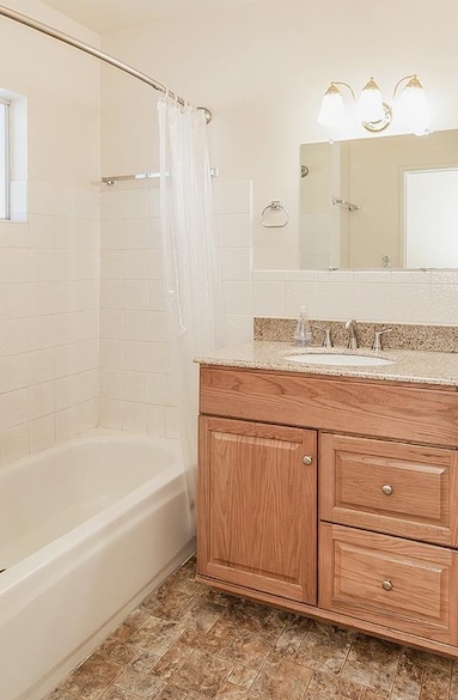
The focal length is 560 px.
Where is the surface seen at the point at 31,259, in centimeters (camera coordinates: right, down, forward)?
(-87, -41, 248)

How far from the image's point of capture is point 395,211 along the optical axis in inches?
85.5

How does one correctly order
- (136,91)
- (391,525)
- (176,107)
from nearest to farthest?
1. (391,525)
2. (176,107)
3. (136,91)

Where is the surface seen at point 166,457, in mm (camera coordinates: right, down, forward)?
(-280, 475, 2679)

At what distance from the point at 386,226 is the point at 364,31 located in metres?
0.82

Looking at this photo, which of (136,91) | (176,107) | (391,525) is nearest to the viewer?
(391,525)

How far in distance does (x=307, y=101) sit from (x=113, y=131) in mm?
1053

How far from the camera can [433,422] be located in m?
1.67

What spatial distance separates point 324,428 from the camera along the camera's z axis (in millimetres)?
1834

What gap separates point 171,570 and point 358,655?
801mm

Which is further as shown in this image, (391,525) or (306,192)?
(306,192)

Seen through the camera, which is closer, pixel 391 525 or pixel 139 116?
pixel 391 525

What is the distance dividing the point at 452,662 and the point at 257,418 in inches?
37.1

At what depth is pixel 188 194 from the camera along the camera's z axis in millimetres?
2289

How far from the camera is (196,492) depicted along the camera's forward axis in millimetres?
2202

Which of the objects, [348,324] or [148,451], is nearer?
[348,324]

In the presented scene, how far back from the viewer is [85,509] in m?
2.73

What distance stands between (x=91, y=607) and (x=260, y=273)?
1.40 metres

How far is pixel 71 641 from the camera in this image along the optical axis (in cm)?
185

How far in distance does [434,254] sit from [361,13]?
1052 mm

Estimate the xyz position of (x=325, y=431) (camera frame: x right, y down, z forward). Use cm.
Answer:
(31, 25, 183)

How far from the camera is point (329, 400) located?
1.81 m

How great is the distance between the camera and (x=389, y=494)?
176 centimetres
